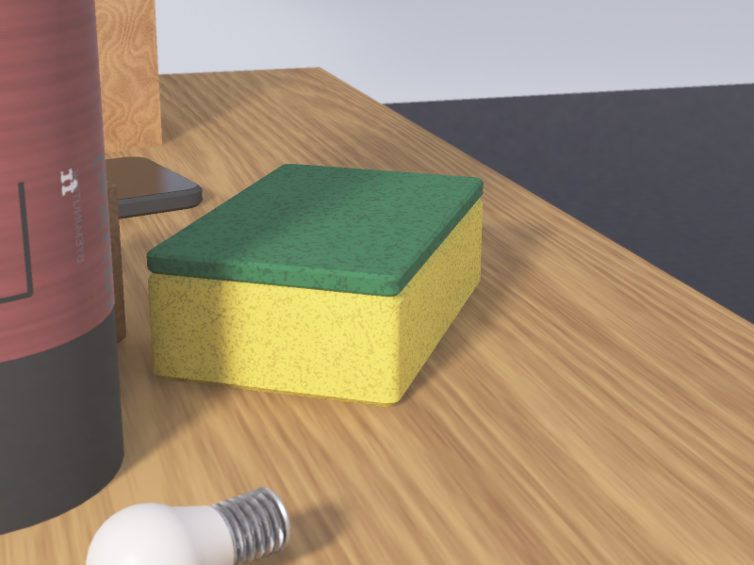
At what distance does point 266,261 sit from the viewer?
0.34 m

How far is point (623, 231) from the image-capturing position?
11.423ft

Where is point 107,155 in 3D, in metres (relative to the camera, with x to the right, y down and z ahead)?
(-0.132, -0.062, 0.622)

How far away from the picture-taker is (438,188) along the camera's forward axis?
414 millimetres

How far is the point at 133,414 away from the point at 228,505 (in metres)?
0.09

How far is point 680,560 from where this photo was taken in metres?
0.27

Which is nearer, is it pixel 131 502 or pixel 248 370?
pixel 131 502

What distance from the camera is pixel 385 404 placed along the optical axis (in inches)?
13.41

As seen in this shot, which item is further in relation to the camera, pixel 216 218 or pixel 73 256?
pixel 216 218

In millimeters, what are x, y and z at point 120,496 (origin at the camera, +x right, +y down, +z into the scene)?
(-59, 50, 294)

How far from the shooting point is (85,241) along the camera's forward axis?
27.8 cm

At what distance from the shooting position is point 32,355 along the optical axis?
0.888 feet

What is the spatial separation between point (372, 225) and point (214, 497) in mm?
109

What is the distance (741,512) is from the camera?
0.29m

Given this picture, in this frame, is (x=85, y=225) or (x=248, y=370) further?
(x=248, y=370)

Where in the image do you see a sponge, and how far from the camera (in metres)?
(317, 282), 0.334 metres

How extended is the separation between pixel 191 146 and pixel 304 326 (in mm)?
322

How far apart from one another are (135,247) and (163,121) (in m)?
0.23
